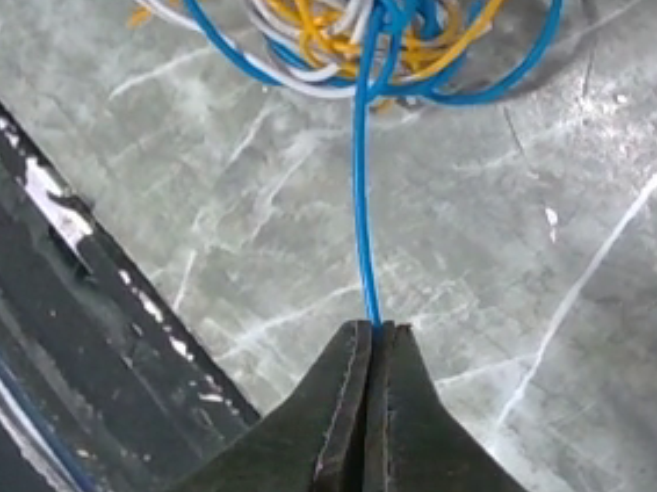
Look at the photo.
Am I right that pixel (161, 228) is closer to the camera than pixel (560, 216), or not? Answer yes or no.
No.

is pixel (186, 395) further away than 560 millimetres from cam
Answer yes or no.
No.

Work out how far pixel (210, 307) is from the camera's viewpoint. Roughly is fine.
Approximately 232 millimetres.

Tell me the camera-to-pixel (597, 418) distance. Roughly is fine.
Approximately 175 millimetres.

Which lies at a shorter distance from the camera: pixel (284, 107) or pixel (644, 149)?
Pixel (644, 149).

